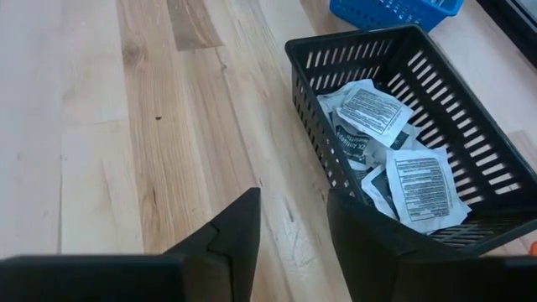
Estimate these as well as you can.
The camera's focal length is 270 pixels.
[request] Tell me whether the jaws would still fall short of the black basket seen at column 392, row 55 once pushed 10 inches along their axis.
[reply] No
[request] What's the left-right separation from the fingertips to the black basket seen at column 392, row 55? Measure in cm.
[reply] Something like 8.8 centimeters right.
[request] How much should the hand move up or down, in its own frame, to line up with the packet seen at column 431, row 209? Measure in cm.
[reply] The gripper should go 4.1 centimeters down.
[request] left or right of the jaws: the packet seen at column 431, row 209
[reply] right
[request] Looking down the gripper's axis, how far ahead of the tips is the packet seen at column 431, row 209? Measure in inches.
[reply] Around 2.2 inches forward.
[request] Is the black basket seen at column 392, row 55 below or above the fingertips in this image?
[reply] In the image, the black basket seen at column 392, row 55 is above the fingertips.
